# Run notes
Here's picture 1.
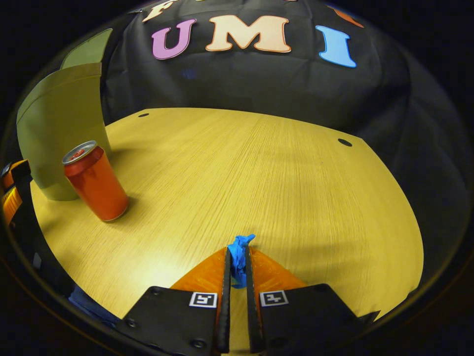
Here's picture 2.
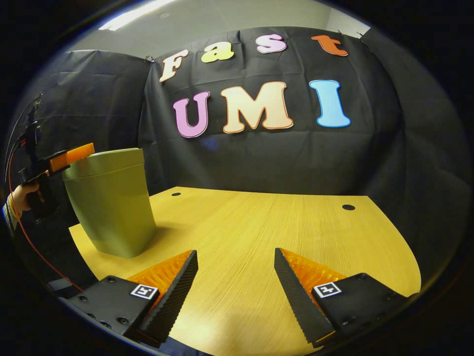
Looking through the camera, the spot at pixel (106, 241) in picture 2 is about 24.9 centimeters away.
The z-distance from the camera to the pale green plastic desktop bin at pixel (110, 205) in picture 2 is 23.9 centimeters.
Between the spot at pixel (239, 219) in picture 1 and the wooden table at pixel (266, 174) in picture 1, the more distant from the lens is the wooden table at pixel (266, 174) in picture 1.
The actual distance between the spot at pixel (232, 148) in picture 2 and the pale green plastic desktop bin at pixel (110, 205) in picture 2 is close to 63.4 centimeters.
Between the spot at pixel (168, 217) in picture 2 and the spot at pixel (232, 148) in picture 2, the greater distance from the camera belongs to the spot at pixel (232, 148) in picture 2.
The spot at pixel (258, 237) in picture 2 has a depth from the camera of 36.4 centimeters.
